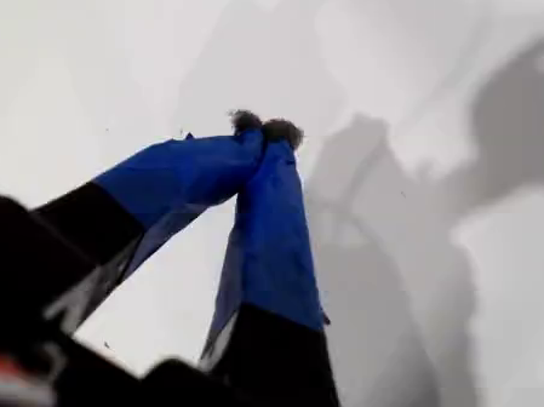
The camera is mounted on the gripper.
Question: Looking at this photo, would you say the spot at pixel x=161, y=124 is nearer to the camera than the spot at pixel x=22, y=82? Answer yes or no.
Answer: Yes.

